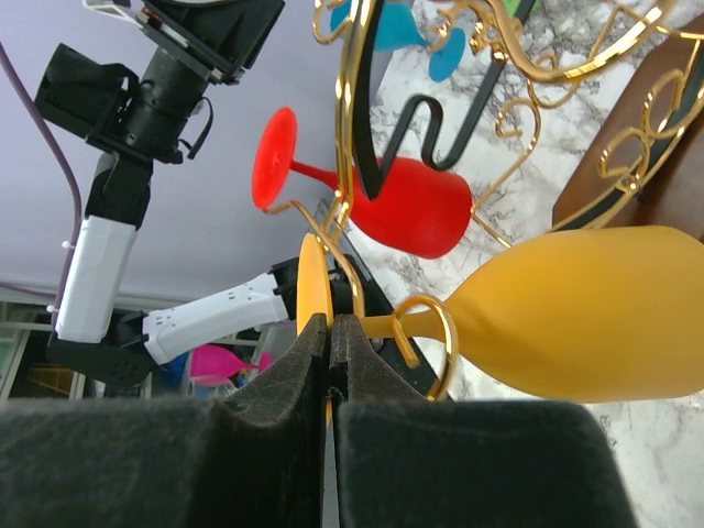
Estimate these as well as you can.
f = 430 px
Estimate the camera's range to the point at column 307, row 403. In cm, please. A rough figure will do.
7 centimetres
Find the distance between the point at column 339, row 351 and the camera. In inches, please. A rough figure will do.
4 inches
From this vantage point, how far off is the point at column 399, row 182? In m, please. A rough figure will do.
0.34 metres
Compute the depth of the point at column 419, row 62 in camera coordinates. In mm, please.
666 millimetres
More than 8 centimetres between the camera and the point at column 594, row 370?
Yes
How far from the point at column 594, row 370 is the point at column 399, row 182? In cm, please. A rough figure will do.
21 centimetres
